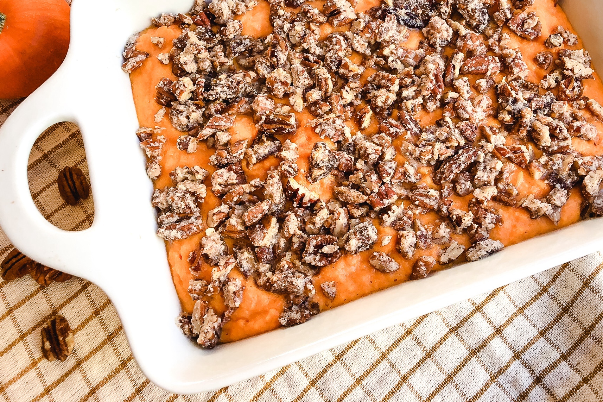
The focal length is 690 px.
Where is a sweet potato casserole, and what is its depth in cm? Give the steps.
Pixel: (368, 134)
Opposite edges: (156, 181), (602, 87)
Size in pixels = sqrt((602 - 156)**2 + (181 - 87)**2) = 456 px
Actual size ~ 23.1 cm
Depth = focal length * actual size / size in pixels = 690 * 23.1 / 456 = 35.0 cm
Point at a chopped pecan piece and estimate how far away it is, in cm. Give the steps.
Pixel: (205, 325)
Opposite edges: (199, 300), (211, 347)
Size in pixels = sqrt((211 - 199)**2 + (347 - 300)**2) = 49 px
Actual size ~ 2.3 cm
Depth = focal length * actual size / size in pixels = 690 * 2.3 / 49 = 32.4 cm
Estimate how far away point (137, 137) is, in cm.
35.4
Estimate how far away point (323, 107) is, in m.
0.353
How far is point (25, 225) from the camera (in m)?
0.296
